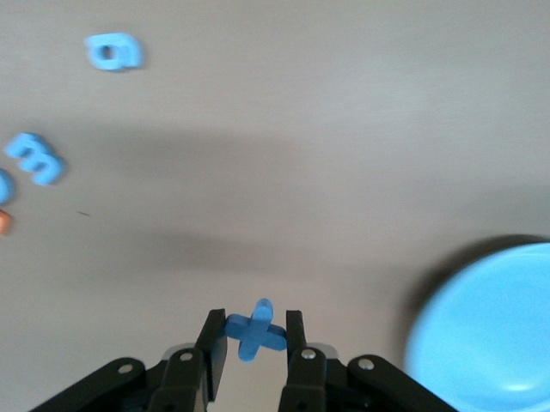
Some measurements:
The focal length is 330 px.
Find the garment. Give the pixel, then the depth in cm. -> I'd need a view that shows the garment, and this one doesn't.
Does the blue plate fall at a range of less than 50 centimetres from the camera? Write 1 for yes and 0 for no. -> 1
